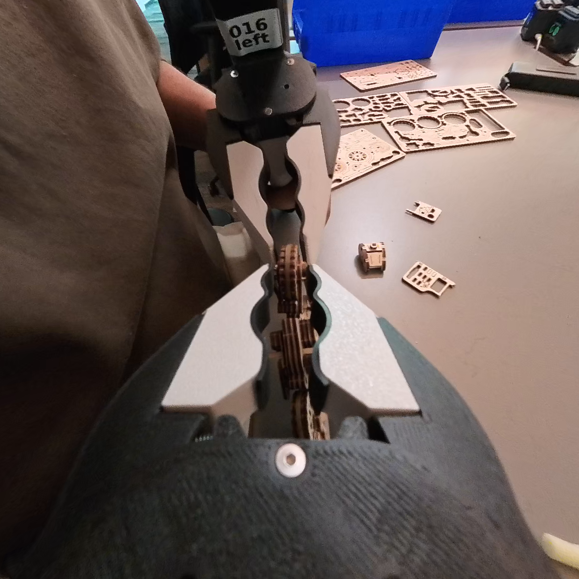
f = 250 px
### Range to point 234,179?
Close to 16.8 cm.

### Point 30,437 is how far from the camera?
It's about 11.7 cm away.

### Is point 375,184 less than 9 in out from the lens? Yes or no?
no

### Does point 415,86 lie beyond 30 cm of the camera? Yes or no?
yes

